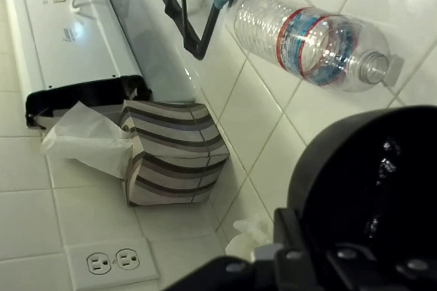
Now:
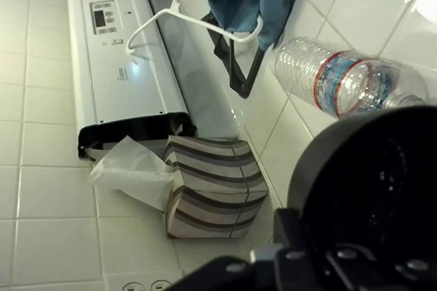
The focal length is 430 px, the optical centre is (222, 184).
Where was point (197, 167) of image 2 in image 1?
[157, 132]
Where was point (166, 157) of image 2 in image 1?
[122, 122]
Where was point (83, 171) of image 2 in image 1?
[32, 140]
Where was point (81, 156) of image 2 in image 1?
[30, 124]
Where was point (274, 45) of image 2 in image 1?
[229, 3]
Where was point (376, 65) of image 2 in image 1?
[338, 22]
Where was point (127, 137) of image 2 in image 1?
[79, 103]
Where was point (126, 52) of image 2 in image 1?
[71, 11]
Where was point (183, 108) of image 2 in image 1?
[137, 70]
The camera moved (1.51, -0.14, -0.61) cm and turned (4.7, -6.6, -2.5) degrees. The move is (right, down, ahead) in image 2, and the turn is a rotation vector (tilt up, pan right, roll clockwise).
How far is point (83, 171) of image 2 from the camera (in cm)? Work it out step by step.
Same point in image 1: (32, 140)
Lens distortion: small
Corrected for the turn = (32, 140) rotated by (-4.7, 6.6, 2.5) degrees = (91, 170)
Disparity in x = 91 - 83 = 8 px, too small to triangulate
Depth ≈ 70.5 cm
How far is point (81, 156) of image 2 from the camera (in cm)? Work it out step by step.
Same point in image 1: (30, 124)
Lens distortion: small
Corrected for the turn = (30, 124) rotated by (-4.7, 6.6, 2.5) degrees = (90, 155)
Disparity in x = 90 - 81 = 9 px, too small to triangulate
Depth ≈ 67.9 cm
